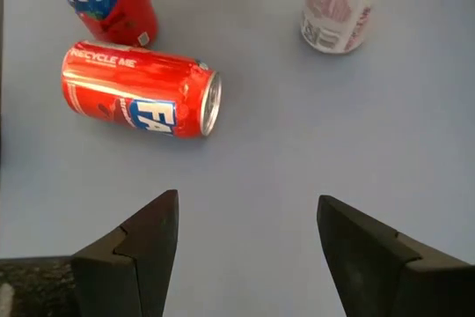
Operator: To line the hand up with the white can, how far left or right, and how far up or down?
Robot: right by 3.5 inches / up by 3.1 inches
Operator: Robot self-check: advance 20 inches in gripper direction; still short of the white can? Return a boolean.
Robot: false
